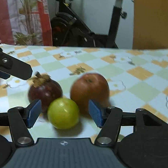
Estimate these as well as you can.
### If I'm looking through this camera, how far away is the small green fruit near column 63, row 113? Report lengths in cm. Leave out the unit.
16.9

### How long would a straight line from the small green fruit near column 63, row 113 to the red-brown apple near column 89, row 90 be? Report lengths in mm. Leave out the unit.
51

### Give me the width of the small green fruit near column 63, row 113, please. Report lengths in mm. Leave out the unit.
44

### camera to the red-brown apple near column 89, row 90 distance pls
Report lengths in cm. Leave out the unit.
18.9

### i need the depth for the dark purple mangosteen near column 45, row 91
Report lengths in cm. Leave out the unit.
20.0

